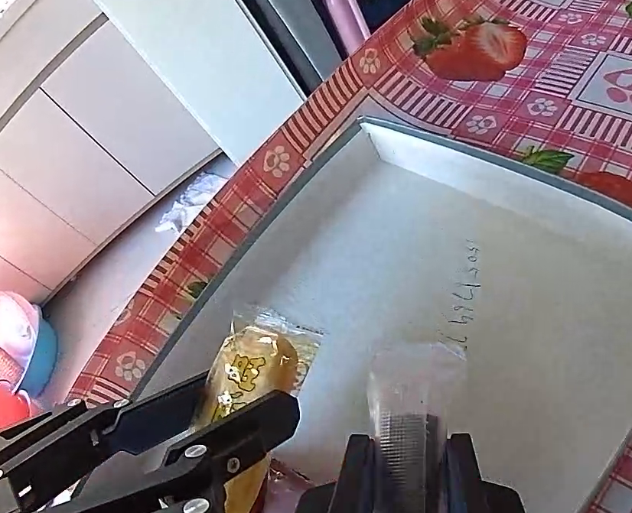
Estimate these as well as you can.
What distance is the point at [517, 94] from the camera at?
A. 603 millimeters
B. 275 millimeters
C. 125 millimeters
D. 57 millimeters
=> B
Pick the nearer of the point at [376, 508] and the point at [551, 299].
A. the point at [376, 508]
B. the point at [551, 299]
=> A
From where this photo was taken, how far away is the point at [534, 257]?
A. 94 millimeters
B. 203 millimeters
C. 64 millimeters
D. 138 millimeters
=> B
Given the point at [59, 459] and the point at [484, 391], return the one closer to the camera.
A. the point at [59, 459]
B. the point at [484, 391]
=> A
